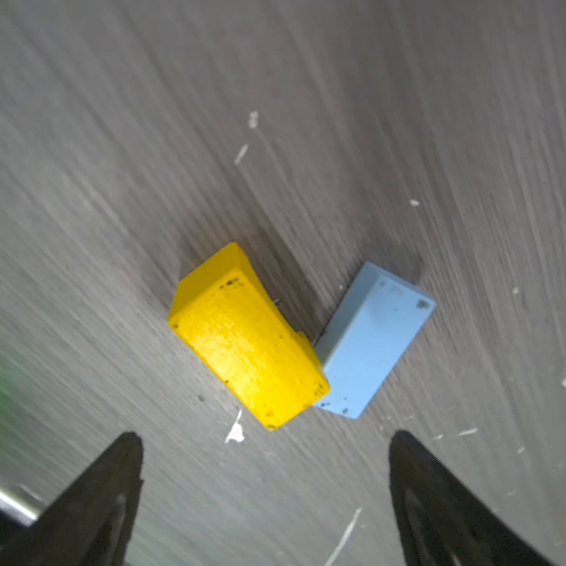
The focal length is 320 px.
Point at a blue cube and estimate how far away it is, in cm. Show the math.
Position in the image: (383, 311)
Edges: (319, 407), (403, 280)
Apparent span = sqrt((403 - 319)^2 + (407 - 280)^2) = 152 px
Physical span ≈ 6.1 cm
Distance = focal length * physical span / apparent span = 320 * 6.1 / 152 = 12.8 cm
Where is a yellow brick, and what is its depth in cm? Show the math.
Position in the image: (226, 319)
Edges: (210, 368), (282, 315)
Apparent span = sqrt((282 - 210)^2 + (368 - 315)^2) = 89 px
Physical span ≈ 2.9 cm
Distance = focal length * physical span / apparent span = 320 * 2.9 / 89 = 10.4 cm
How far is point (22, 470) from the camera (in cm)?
14.7
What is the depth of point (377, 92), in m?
0.11
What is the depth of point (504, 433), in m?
0.18
